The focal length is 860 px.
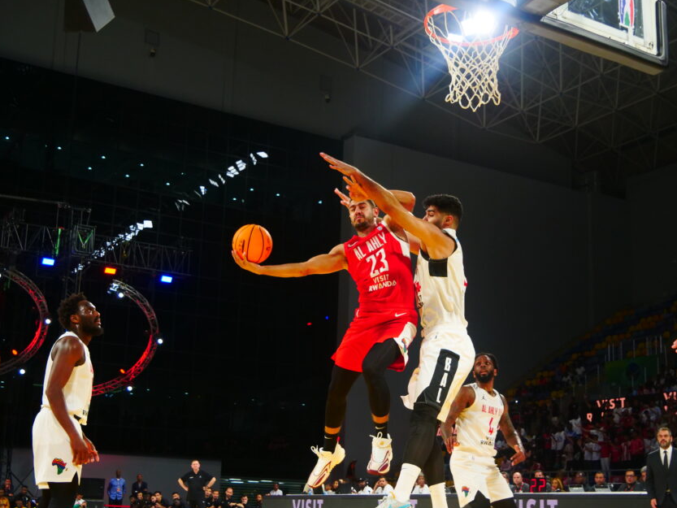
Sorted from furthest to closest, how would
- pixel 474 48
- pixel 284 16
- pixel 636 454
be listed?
1. pixel 284 16
2. pixel 636 454
3. pixel 474 48

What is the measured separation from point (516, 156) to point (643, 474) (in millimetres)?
18275

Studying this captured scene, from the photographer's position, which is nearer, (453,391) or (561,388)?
(453,391)

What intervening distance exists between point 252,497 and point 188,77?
12677 mm

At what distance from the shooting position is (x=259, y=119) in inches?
1067

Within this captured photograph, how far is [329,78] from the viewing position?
2813 cm

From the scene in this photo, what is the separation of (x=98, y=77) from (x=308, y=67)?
6652 mm

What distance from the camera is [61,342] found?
5655mm

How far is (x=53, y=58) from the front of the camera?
24410 mm

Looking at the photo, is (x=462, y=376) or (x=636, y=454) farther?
(x=636, y=454)

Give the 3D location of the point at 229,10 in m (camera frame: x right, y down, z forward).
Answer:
(-3.32, -7.41, 26.58)

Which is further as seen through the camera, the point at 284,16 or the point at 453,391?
the point at 284,16

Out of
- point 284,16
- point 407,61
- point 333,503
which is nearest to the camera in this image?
point 333,503

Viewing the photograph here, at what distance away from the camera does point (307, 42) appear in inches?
1096

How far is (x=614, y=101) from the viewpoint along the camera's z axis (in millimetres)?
27494

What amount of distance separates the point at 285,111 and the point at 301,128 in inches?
29.1

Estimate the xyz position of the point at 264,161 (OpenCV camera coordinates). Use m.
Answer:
(-2.31, -2.89, 27.07)

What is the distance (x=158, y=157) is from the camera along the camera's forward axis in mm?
25663

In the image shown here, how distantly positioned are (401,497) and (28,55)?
71.5 ft

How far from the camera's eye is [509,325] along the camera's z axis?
2842cm

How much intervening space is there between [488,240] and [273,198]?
7.28 metres

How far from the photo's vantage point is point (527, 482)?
1758 centimetres

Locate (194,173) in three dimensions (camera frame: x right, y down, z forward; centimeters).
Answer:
(-433, -242, 2614)
